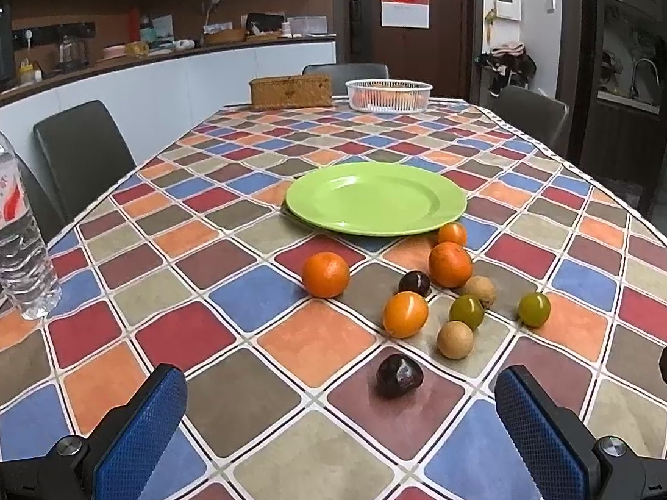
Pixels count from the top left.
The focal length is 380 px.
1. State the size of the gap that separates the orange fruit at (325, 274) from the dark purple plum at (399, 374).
9 centimetres
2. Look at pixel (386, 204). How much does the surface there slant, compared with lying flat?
1 deg
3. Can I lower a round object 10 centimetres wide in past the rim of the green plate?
yes
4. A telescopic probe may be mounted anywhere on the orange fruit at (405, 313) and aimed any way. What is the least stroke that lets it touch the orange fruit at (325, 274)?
5 centimetres
